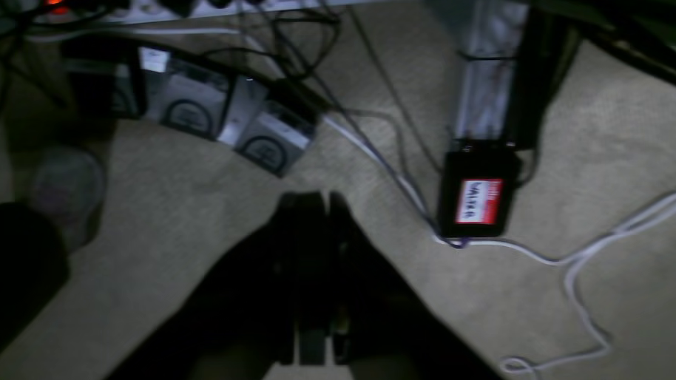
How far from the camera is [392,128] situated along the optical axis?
0.686m

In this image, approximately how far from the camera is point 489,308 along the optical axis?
0.877m

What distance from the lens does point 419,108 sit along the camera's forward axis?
669 millimetres

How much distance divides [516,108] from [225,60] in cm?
41.9

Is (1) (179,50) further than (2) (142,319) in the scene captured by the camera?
No

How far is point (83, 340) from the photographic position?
0.900 m

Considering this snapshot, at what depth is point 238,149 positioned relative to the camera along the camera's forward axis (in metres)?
0.648

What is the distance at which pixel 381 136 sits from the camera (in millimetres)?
693

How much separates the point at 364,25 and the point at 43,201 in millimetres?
610

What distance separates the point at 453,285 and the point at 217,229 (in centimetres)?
49.9

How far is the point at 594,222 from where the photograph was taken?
77.3 centimetres

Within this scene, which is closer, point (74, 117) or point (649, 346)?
point (74, 117)

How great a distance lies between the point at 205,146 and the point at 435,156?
39.2 centimetres

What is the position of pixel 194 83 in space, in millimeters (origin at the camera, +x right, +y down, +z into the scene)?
(-213, -158, 595)

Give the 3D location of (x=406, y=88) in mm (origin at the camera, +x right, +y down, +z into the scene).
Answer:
(105, -158, 655)

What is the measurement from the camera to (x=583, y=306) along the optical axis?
0.867 m

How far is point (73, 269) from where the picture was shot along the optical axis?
0.800 metres

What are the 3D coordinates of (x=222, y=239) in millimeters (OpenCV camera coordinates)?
(-224, 95, 758)

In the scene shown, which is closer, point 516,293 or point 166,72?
point 166,72

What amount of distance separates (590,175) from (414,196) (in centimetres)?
29.9
